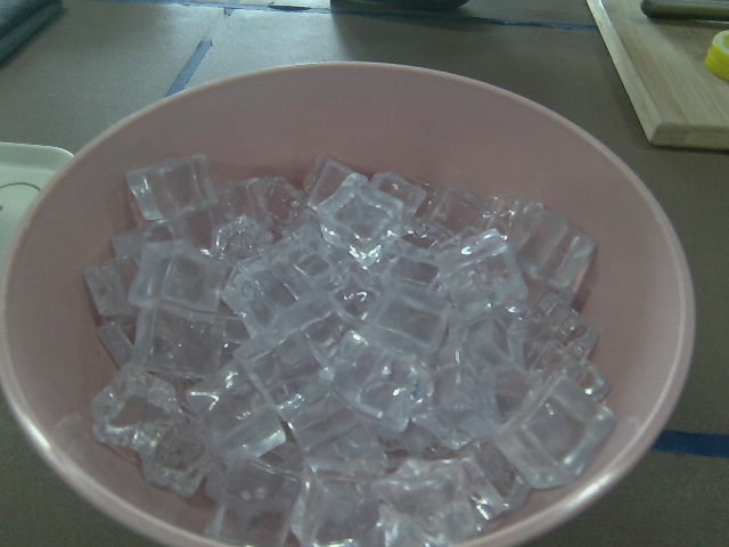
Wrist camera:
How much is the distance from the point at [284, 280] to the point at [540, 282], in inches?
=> Estimated: 4.0 inches.
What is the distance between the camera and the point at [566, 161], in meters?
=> It's about 0.217 meters away.
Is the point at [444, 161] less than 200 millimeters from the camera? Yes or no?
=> no
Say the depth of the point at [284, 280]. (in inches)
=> About 7.8 inches from the camera.
